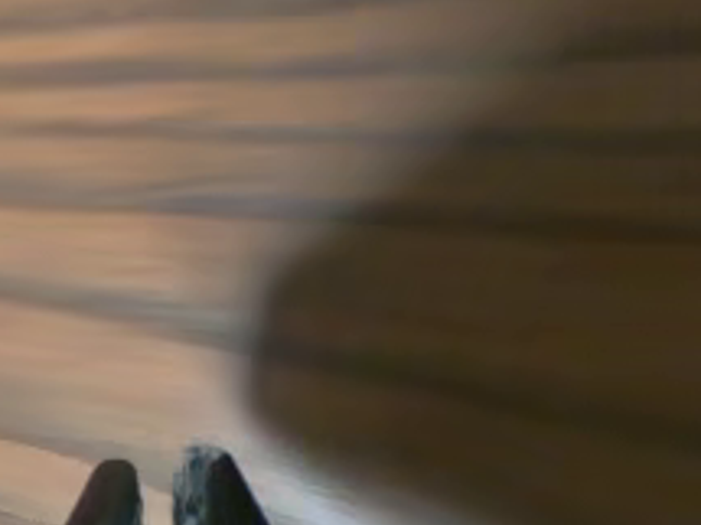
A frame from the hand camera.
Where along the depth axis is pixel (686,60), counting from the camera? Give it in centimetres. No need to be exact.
9 centimetres

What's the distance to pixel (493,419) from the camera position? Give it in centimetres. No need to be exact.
10 centimetres

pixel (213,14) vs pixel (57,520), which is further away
pixel (57,520)

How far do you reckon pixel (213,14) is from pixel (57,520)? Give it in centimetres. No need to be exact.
6 centimetres

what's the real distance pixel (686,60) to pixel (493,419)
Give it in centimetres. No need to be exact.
3 centimetres

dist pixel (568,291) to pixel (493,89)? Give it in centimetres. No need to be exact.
2 centimetres

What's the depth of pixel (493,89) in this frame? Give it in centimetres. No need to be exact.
9 centimetres

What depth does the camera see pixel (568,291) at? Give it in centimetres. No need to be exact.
9 centimetres

